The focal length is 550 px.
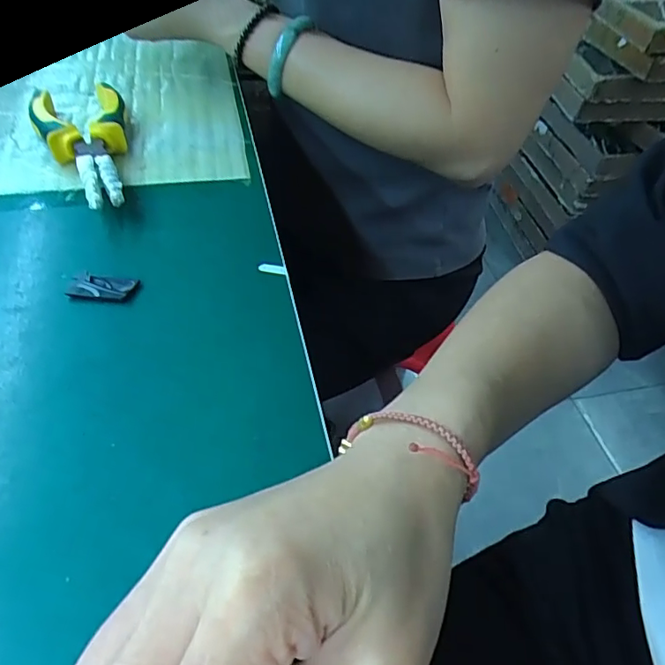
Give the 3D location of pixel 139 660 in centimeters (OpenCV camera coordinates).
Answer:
(-4.6, 7.9, 13.1)

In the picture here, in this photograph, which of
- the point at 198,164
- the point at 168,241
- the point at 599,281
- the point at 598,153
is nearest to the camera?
the point at 599,281

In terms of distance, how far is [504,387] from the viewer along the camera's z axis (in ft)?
0.74

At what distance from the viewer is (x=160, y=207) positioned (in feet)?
1.14

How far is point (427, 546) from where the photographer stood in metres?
0.16

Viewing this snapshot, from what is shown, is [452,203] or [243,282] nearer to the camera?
[243,282]

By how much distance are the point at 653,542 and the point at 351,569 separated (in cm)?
27.3

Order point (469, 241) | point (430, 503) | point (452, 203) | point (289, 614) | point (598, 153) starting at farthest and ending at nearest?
point (598, 153) > point (469, 241) > point (452, 203) > point (430, 503) > point (289, 614)

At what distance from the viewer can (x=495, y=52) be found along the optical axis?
14.07 inches

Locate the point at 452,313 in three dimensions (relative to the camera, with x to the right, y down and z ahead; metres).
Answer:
(0.134, -0.021, 0.616)

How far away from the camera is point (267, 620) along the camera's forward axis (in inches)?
4.81

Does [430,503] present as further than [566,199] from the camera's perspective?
No

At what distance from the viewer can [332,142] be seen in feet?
1.67

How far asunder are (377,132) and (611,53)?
3.171 ft

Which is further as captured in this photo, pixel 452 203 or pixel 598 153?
pixel 598 153

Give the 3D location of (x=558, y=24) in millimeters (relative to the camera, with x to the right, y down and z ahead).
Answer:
(150, -204, 363)

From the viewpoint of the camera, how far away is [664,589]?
314 millimetres

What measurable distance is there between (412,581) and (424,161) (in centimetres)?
35.9

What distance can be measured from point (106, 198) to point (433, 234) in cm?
32.3

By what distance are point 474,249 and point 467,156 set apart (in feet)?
0.59

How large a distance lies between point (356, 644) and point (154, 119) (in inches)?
15.62

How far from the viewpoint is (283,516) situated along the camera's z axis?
14.3 centimetres

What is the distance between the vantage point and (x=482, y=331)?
0.26 metres
